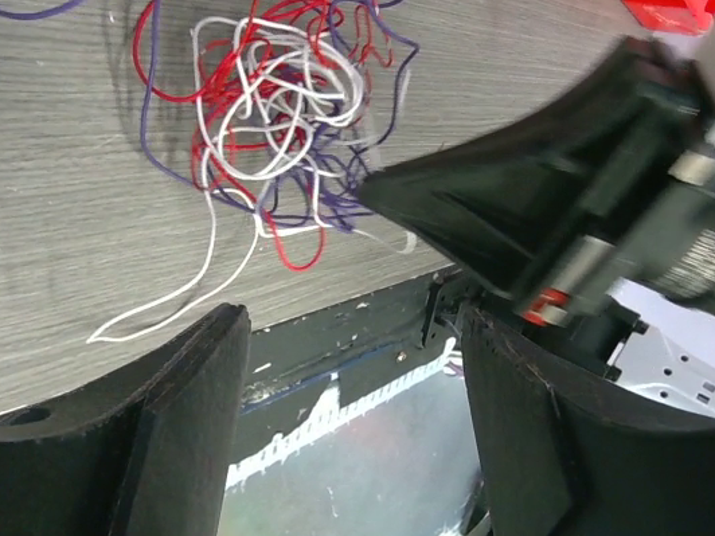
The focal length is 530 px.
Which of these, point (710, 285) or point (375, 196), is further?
point (375, 196)

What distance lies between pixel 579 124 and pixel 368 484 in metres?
0.463

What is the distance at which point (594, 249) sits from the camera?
0.612ft

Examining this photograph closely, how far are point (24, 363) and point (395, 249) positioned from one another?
256 millimetres

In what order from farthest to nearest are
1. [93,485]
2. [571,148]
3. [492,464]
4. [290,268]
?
[290,268] → [571,148] → [492,464] → [93,485]

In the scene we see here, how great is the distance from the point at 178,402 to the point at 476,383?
0.233 feet

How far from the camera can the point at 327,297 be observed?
14.81 inches

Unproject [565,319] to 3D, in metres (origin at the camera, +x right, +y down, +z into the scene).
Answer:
(0.083, 0.020, 0.210)

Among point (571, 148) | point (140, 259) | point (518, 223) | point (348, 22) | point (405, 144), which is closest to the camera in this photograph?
point (571, 148)

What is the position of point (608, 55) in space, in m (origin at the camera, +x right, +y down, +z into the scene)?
(0.093, -0.078, 0.190)

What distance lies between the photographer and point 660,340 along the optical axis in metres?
0.425

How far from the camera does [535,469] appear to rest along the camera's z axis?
8.9cm

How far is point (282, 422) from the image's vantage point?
1.293ft

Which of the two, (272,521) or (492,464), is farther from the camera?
(272,521)

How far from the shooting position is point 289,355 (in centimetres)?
37.3

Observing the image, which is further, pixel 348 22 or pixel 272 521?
pixel 272 521

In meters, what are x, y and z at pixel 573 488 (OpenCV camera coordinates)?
(0.030, 0.031, 0.073)

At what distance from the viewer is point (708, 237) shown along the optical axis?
0.180 meters

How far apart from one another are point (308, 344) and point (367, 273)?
69 millimetres

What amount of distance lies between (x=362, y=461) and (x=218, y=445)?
0.422m

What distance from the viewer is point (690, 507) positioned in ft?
0.173

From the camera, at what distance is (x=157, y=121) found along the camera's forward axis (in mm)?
236

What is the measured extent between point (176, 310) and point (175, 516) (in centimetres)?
20.6
